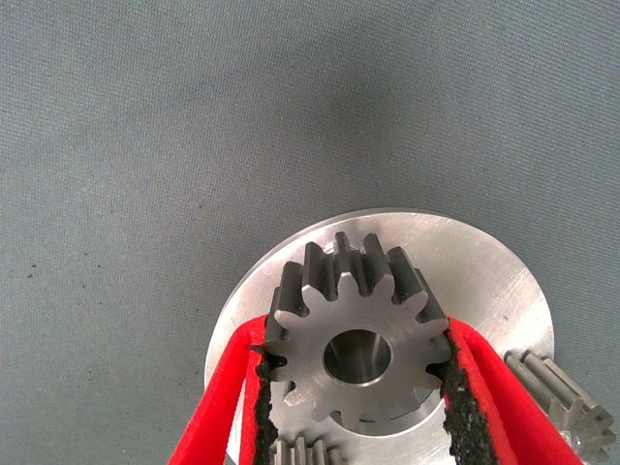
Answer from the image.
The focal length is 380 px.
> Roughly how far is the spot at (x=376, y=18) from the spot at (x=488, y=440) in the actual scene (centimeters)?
11.7 centimetres
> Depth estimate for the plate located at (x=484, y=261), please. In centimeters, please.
13.7 centimetres
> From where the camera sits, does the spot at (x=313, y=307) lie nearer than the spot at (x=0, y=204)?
yes
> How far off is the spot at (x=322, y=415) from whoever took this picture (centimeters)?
8.9 centimetres
